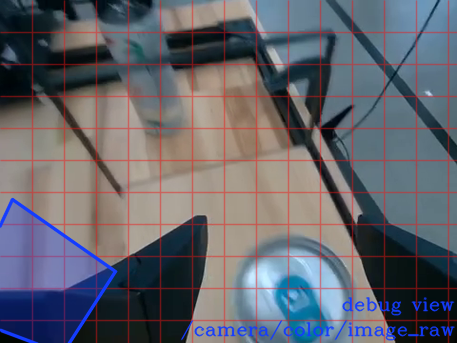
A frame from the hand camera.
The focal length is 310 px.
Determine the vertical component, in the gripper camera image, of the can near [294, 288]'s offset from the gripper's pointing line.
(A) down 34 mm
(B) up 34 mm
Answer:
A
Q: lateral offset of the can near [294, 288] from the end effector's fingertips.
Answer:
right 5 mm
